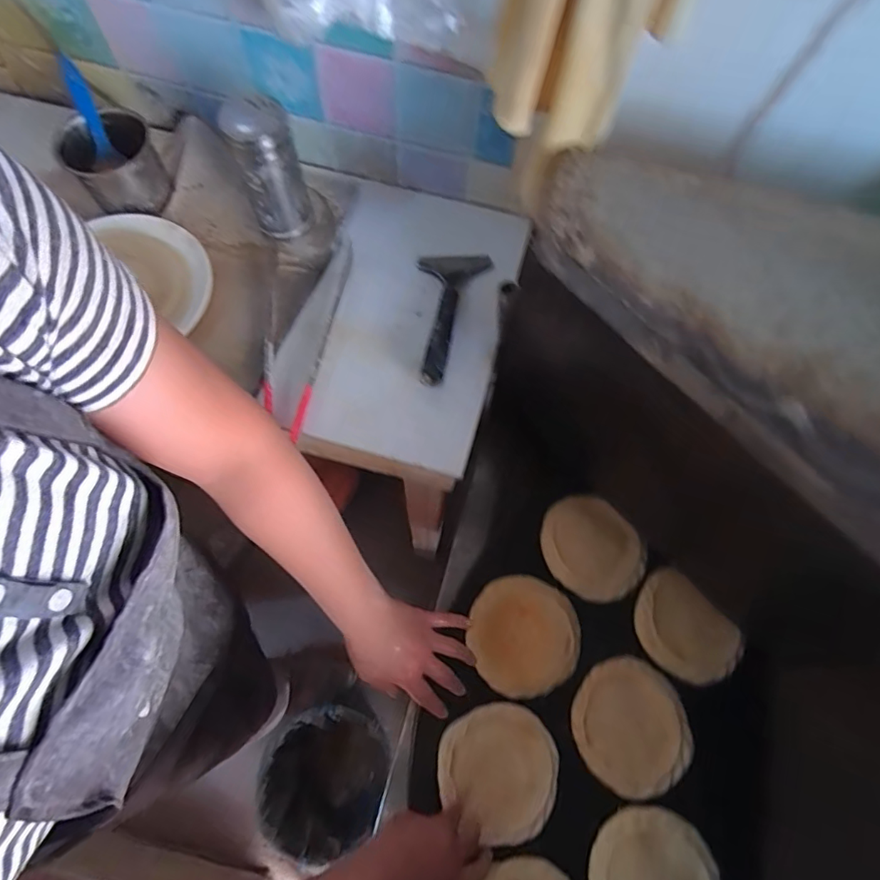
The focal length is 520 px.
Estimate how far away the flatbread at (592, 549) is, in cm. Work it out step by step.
Edges: (592, 496), (592, 603)
Physical size ~ 13.2 cm
Apparent size = 603 - 496 = 107 px
Distance = focal length * physical size / apparent size = 520 * 13.2 / 107 = 64.1 cm
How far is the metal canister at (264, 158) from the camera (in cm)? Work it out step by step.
Edges: (241, 97), (300, 236)
Physical size ~ 18.6 cm
Apparent size = sqrt((300 - 241)**2 + (236 - 97)**2) = 151 px
Distance = focal length * physical size / apparent size = 520 * 18.6 / 151 = 64.1 cm
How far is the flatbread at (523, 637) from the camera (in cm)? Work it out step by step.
Edges: (523, 575), (523, 700)
Physical size ~ 14.9 cm
Apparent size = 700 - 575 = 125 px
Distance = focal length * physical size / apparent size = 520 * 14.9 / 125 = 62.0 cm
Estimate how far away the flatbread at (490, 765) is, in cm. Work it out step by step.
Edges: (498, 701), (498, 847)
Physical size ~ 16.2 cm
Apparent size = 847 - 701 = 146 px
Distance = focal length * physical size / apparent size = 520 * 16.2 / 146 = 57.7 cm
